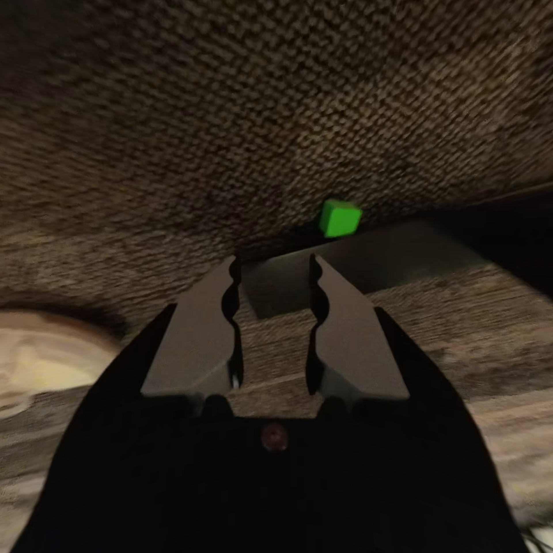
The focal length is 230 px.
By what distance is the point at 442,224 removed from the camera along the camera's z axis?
0.209m

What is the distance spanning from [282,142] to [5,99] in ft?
0.621

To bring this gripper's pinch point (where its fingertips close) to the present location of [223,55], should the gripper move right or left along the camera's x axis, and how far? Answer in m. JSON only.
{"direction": "left", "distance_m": 0.035}

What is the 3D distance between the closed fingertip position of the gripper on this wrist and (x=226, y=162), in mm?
96

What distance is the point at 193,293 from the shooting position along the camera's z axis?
0.098m

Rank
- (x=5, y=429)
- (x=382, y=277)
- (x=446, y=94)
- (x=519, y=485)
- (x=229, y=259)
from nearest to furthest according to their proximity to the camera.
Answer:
(x=229, y=259) → (x=446, y=94) → (x=382, y=277) → (x=5, y=429) → (x=519, y=485)

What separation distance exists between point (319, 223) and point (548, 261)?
175mm

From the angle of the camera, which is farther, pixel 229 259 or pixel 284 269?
pixel 284 269

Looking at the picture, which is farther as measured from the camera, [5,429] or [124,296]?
[5,429]

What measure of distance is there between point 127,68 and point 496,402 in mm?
805

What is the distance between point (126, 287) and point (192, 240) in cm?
9.7

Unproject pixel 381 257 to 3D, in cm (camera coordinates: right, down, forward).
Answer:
(10.1, -1.8, 22.4)

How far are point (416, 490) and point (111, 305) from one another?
30.7cm

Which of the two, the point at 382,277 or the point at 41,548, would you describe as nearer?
the point at 41,548

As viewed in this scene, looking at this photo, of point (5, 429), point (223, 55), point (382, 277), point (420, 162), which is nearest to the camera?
point (223, 55)

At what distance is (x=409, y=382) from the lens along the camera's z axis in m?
0.065

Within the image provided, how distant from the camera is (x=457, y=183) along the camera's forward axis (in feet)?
0.704

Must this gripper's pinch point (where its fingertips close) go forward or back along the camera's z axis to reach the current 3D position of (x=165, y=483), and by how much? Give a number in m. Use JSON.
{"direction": "back", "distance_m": 0.109}

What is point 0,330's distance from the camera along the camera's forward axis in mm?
222

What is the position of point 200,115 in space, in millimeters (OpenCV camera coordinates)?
(-55, -118, 169)

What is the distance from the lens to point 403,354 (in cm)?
7.2

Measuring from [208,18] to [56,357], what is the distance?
0.310m

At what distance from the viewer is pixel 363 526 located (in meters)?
0.039

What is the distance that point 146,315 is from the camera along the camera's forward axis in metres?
0.277

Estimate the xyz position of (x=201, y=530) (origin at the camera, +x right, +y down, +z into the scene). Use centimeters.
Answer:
(-1.2, 4.2, 3.8)

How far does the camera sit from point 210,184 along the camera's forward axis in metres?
0.197

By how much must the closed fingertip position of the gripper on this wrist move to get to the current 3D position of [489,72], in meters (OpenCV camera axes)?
(0.154, -0.133, 0.015)
